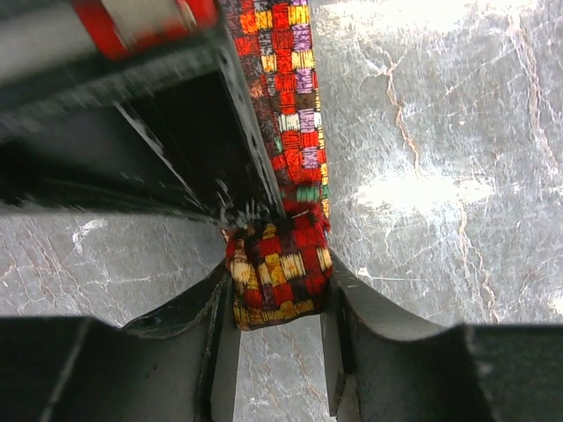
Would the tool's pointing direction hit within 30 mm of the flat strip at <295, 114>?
no
